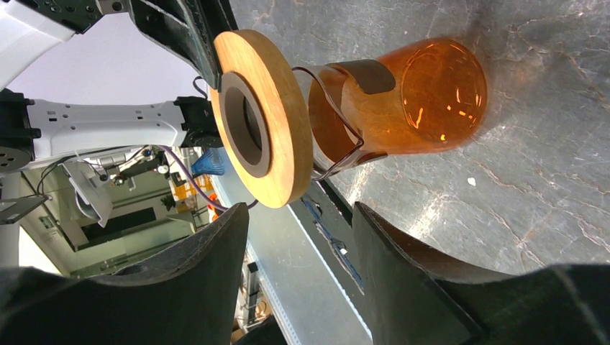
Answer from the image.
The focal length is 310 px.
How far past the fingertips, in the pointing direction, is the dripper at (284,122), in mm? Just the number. 23
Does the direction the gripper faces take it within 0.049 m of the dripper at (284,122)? yes
